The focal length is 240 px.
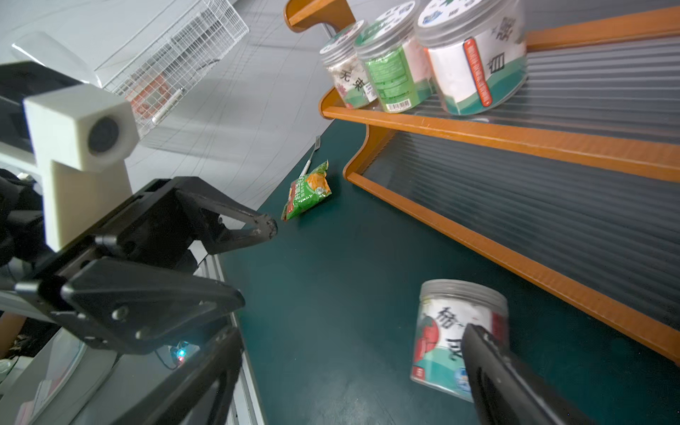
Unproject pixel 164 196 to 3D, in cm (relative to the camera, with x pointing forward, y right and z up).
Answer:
(16.4, -12.7, 0.7)

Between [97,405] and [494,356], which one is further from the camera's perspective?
[97,405]

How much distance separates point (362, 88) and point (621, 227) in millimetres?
346

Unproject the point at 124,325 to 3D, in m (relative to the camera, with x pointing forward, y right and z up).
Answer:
(0.133, -0.125, -0.062)

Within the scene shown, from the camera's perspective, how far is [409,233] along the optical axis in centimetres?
39.8

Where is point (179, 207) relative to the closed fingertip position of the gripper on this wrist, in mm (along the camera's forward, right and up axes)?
(81, -126, 50)

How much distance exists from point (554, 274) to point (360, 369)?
251 mm

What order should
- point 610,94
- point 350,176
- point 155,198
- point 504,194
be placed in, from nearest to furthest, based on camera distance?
point 155,198
point 610,94
point 504,194
point 350,176

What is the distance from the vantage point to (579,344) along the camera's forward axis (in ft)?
0.740

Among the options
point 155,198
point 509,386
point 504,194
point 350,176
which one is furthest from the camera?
point 350,176

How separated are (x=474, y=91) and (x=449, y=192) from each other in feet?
0.655

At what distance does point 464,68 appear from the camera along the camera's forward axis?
207 millimetres

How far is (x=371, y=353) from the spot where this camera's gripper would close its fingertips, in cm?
26.2

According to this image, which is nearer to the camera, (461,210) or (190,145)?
(461,210)

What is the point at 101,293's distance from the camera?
0.121m

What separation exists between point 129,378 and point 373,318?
2.158 ft

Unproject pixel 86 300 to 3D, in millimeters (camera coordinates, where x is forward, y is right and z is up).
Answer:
(119, -131, -44)

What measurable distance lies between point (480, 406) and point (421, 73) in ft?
0.933

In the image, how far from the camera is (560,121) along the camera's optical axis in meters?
0.199

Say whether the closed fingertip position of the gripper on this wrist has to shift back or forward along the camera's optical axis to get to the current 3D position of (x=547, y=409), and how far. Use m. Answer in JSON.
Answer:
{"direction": "back", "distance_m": 0.036}

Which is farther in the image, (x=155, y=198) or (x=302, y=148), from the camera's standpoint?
(x=302, y=148)

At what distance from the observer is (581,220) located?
27.7cm

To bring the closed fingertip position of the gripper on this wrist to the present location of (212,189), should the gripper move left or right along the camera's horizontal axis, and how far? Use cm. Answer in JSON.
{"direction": "left", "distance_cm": 10.8}

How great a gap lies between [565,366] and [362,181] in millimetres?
379

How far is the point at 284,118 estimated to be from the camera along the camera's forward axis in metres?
0.748

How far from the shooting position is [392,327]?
0.324m

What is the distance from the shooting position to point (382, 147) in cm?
55.6
